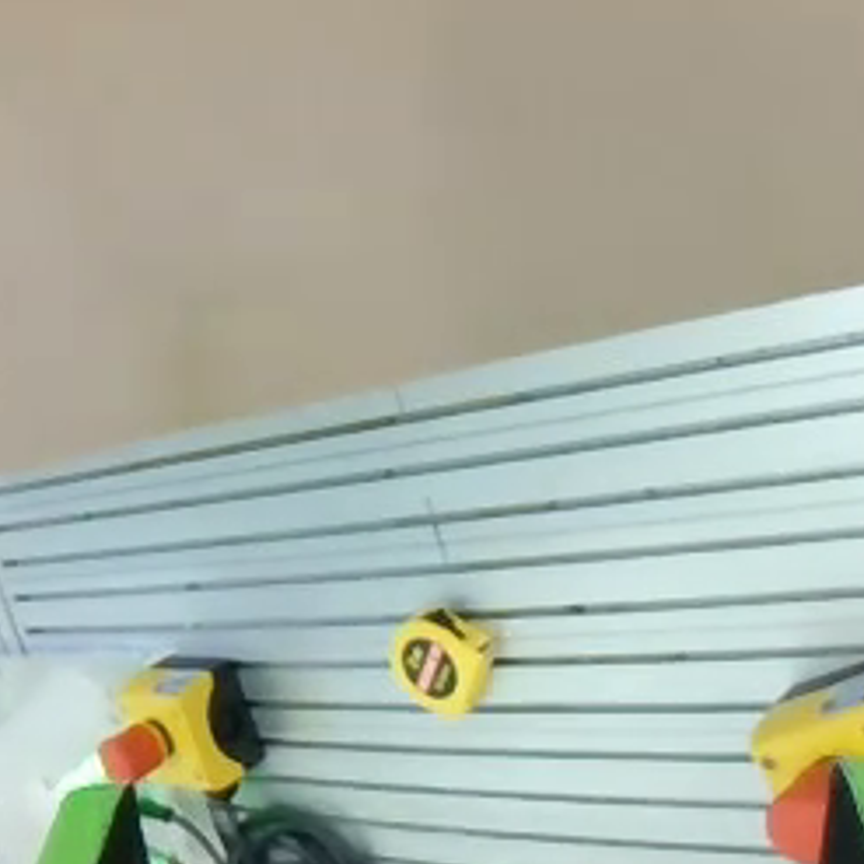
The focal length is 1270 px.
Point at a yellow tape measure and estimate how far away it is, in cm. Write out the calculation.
Position in the image: (445, 655)
Endpoints: (396, 639), (487, 685)
Size in pixels = √((487 − 396)² + (685 − 639)²) = 102 px
Actual size ≈ 6.0 cm
Distance from the camera = focal length × actual size / size in pixels = 1270 × 6.0 / 102 = 74.7 cm
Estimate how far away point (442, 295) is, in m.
0.489
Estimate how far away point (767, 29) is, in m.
0.384
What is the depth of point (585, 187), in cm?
44.0
